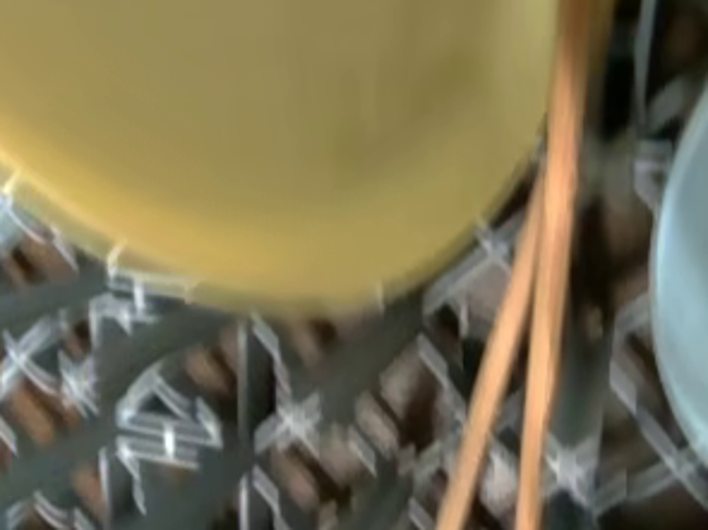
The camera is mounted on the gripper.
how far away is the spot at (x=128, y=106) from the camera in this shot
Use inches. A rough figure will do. Approximately 4 inches
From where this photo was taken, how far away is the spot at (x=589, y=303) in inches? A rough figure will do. Approximately 8 inches
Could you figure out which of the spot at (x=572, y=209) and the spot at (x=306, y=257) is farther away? The spot at (x=572, y=209)
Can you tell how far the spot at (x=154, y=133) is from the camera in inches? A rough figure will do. Approximately 4 inches
